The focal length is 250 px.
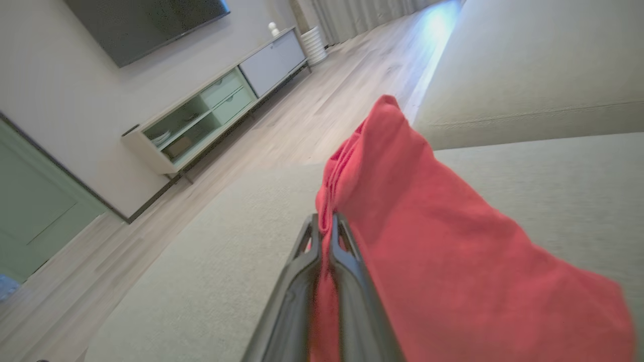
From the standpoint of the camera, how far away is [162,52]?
1.938 metres

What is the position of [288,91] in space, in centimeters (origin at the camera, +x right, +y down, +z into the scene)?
(-37.2, -118.7, 267.8)

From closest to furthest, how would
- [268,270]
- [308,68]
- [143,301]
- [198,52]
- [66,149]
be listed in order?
[268,270], [143,301], [66,149], [198,52], [308,68]

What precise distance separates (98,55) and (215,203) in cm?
197.4

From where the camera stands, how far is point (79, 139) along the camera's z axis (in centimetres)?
158.6

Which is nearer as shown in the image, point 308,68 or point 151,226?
point 151,226

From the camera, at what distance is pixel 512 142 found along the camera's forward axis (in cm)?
38.8

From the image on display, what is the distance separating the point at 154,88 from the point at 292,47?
4.717 ft

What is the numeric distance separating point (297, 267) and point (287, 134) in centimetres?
175.6

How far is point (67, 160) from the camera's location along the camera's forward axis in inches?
60.88

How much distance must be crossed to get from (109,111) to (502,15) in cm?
225.9

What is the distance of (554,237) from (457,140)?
0.958 feet

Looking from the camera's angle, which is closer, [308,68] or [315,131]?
[315,131]

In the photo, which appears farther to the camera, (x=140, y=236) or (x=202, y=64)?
(x=202, y=64)

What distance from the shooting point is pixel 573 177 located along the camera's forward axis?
0.218 m

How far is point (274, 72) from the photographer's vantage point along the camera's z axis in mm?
2421

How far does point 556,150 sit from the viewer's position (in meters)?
0.258

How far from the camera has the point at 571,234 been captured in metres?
0.180

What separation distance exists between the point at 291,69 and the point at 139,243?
214.6 cm

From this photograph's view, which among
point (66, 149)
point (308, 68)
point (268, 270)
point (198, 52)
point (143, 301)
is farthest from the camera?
point (308, 68)

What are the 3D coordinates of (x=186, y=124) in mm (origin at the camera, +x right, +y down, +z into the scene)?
(-1058, -600, 1919)

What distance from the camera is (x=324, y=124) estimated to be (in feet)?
5.167

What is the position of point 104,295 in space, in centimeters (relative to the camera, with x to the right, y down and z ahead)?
(-116.3, 50.9, 128.1)
